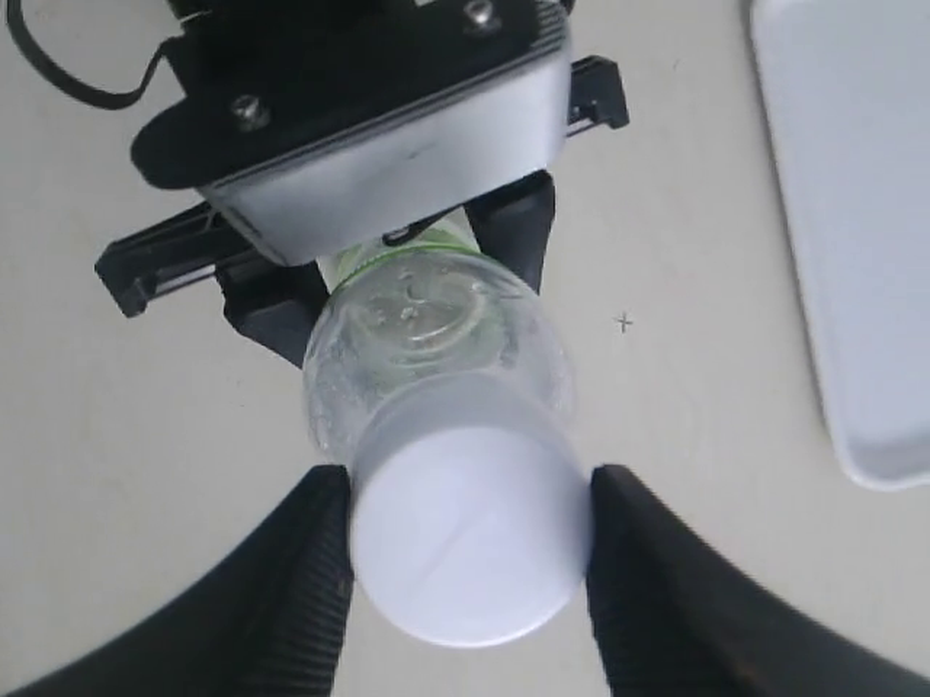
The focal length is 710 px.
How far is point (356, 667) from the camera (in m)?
0.065
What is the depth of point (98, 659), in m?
0.066
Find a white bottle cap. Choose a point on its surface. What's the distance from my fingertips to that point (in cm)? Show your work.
Where the fingertips would meet: at (471, 521), depth: about 12.0 cm
White bottle cap: at (451, 487), depth: about 11.0 cm
Forward = object depth - fingertip depth = 11.0 - 12.0 = -1.0 cm
Right of the fingertips: about -0.3 cm
Down from the fingertips: about -0.8 cm
Total distance = sqrt(forward^2 + right^2 + down^2) = sqrt((-1.0)^2 + (-0.3)^2 + (-0.8)^2) = 1.3 cm
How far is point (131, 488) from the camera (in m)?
0.332
